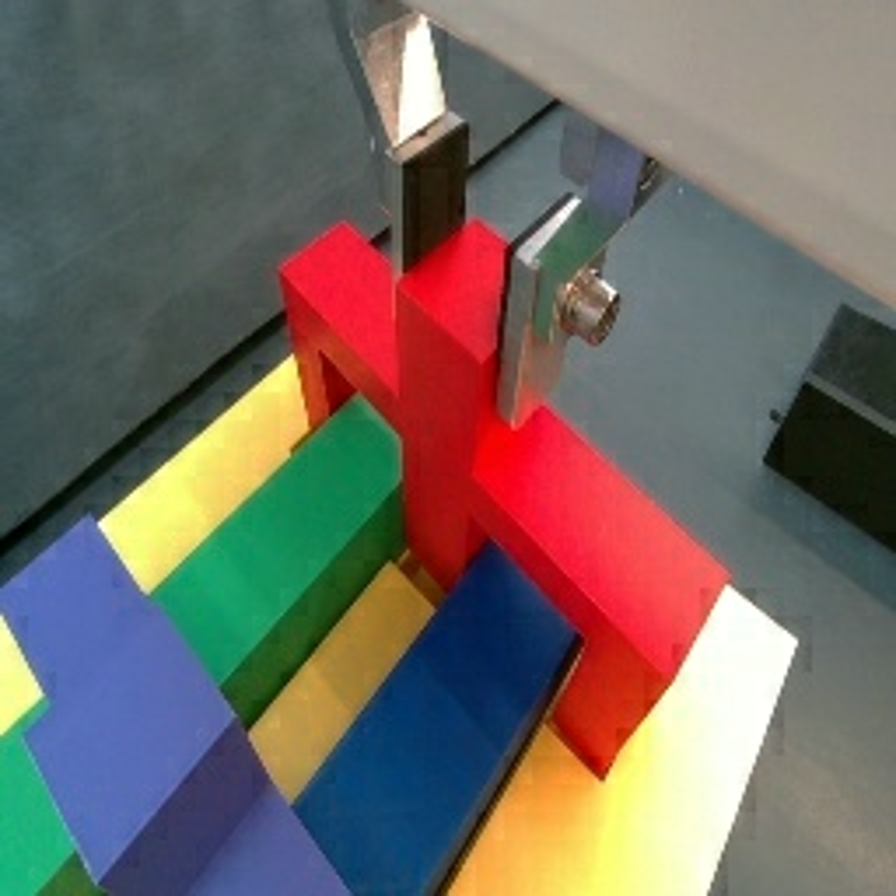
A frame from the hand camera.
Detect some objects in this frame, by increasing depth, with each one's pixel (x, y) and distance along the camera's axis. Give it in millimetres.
- blue block: [145, 764]; 107 mm
- blue block: [397, 803]; 144 mm
- blue block: [71, 603]; 156 mm
- yellow block: [663, 820]; 168 mm
- green block: [274, 579]; 178 mm
- yellow block: [327, 694]; 188 mm
- yellow block: [218, 470]; 235 mm
- black box: [838, 439]; 274 mm

